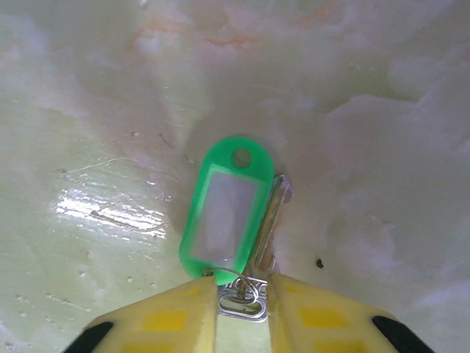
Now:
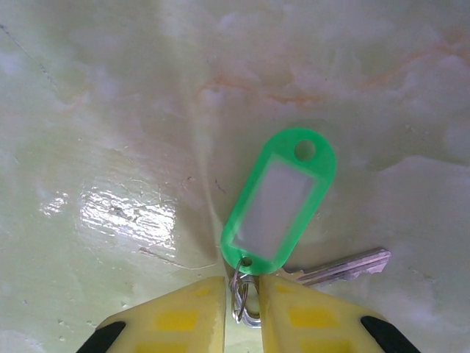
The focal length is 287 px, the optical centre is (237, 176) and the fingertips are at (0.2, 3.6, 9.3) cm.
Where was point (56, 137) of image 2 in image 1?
out of view
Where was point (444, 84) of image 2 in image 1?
[384, 15]
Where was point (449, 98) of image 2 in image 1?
[390, 31]
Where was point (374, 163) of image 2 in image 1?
[321, 105]
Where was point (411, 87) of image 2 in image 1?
[351, 20]
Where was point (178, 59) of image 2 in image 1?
[107, 5]
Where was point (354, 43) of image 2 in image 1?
out of view
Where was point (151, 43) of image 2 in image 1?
out of view
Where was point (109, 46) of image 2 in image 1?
out of view
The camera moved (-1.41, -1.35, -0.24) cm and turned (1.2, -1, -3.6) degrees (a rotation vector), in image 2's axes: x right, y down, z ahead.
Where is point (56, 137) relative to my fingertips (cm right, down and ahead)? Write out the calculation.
Same point in image 1: out of view, so can't triangulate
Depth by eye ≈ 8.8 cm
Right of the camera = (x − centre x) × depth ÷ focal length = (56 − 237) × 8.8 ÷ 287 = -5.5 cm
Down from the camera = (y − centre y) × depth ÷ focal length = (137 − 176) × 8.8 ÷ 287 = -1.2 cm
From the fingertips = (right, down, depth) − fingertips = (-5.5, -1.2, 8.8) − (0.2, 3.6, 9.3) = (-5.7, -4.8, -0.5) cm
If I closed now, would that point be between the fingertips? no
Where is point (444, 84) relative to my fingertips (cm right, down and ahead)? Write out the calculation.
Same point in image 1: (384, 15)
Lens distortion: small
With the camera's turn undone = (384, 15) rotated by (-1.2, 1, 3.6) degrees = (398, 31)
Parallax in y = 31 − 84 = -53 px
Pixels from centre = 31 − 176 = -145 px
Depth = (focal length × move down − pixels from centre × move ahead) ÷ parallax = (287 × (-1.35) − (-145) × (-0.24)) ÷ (-53) = (-387.45 − 34.8) ÷ (-53) = -422.25 ÷ (-53) = 8.0 cm
Right of the camera = (x − centre x) × depth ÷ focal length = (444 − 237) × 8.0 ÷ 287 = 5.8 cm
Down from the camera = (y − centre y) × depth ÷ focal length = (84 − 176) × 8.0 ÷ 287 = -2.6 cm
From the fingertips = (right, down, depth) − fingertips = (5.8, -2.6, 8.0) − (0.2, 3.6, 9.3) = (5.6, -6.2, -1.3) cm
If I closed now, would that point be between the fingertips? no
